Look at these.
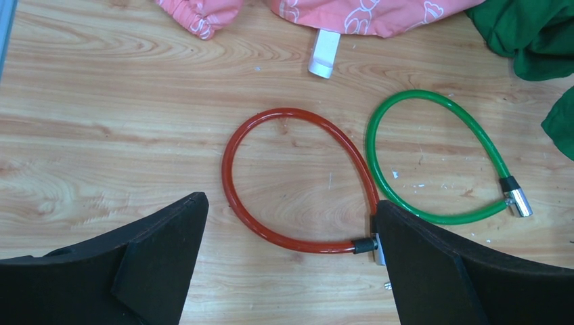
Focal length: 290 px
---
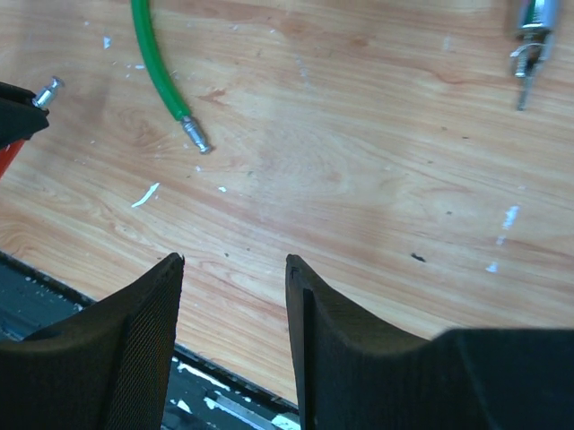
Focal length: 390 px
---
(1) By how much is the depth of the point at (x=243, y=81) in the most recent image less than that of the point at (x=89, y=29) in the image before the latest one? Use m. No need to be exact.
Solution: 0.07 meters
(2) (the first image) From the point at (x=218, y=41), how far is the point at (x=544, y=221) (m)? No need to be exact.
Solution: around 0.54 meters
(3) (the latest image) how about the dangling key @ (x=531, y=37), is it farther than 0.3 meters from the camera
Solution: no
